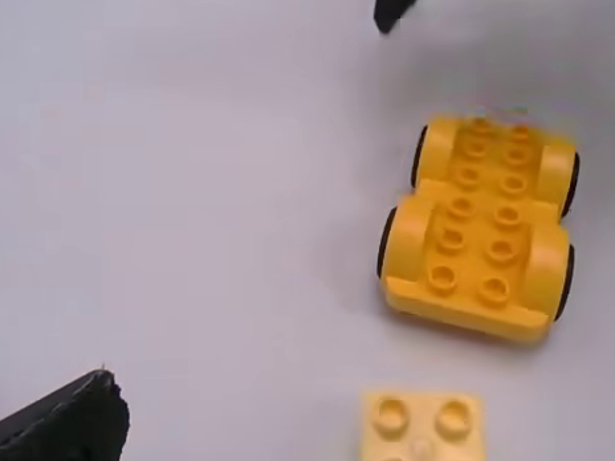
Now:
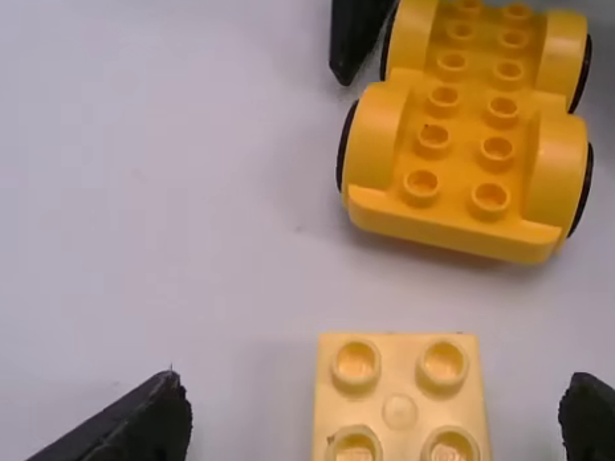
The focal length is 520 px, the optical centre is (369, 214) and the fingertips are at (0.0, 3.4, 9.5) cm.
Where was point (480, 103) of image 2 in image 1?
[489, 211]
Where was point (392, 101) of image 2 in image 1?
[422, 209]
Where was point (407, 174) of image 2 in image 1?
[431, 268]
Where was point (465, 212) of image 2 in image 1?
[476, 300]
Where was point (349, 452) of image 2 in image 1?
out of view
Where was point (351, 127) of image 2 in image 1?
[391, 231]
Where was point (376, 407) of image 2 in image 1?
[406, 446]
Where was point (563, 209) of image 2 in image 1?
[550, 300]
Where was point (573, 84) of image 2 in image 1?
[564, 194]
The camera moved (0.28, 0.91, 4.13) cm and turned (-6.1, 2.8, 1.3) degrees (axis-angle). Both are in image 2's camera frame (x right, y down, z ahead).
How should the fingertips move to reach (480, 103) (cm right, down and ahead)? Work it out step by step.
Match in image 1: (489, 211)
Lens distortion: small
Without the rotation = (489, 211) rotated by (6.1, -2.8, -1.3) degrees = (462, 153)
Disparity in y = 153 − 103 = 50 px
Pixels from centre = 153 − 214 = -61 px
Depth = (focal length × move down − pixels from centre × move ahead) ÷ disparity = (520 × 0.91 − (-61) × 4.13) ÷ 50 = (473.2 − (-251.93)) ÷ 50 = 725.13 ÷ 50 = 14.5 cm
Right of the camera = (x − centre x) × depth ÷ focal length = (480 − 369) × 14.5 ÷ 520 = 3.1 cm
Down from the camera = (y − centre y) × depth ÷ focal length = (103 − 214) × 14.5 ÷ 520 = -3.1 cm
From the fingertips = (right, down, depth) − fingertips = (3.1, -3.1, 14.5) − (0.0, 3.4, 9.5) = (3.1, -6.5, 5.0) cm
Would closing now pinch that exact spot? no
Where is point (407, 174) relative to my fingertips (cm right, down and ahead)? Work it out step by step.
Match in image 1: (431, 268)
Lens distortion: small
Without the rotation = (431, 268) rotated by (6.1, -2.8, -1.3) degrees = (406, 211)
Disparity in y = 211 − 174 = 37 px
Pixels from centre = 211 − 214 = -3 px
Depth = (focal length × move down − pixels from centre × move ahead) ÷ disparity = (520 × 0.91 − (-3) × 4.13) ÷ 37 = (473.2 − (-12.39)) ÷ 37 = 485.59 ÷ 37 = 13.1 cm
Right of the camera = (x − centre x) × depth ÷ focal length = (407 − 369) × 13.1 ÷ 520 = 1.0 cm
Down from the camera = (y − centre y) × depth ÷ focal length = (174 − 214) × 13.1 ÷ 520 = -1.0 cm
From the fingertips = (right, down, depth) − fingertips = (1.0, -1.0, 13.1) − (0.0, 3.4, 9.5) = (1.0, -4.4, 3.6) cm
Would closing now pinch that exact spot? no
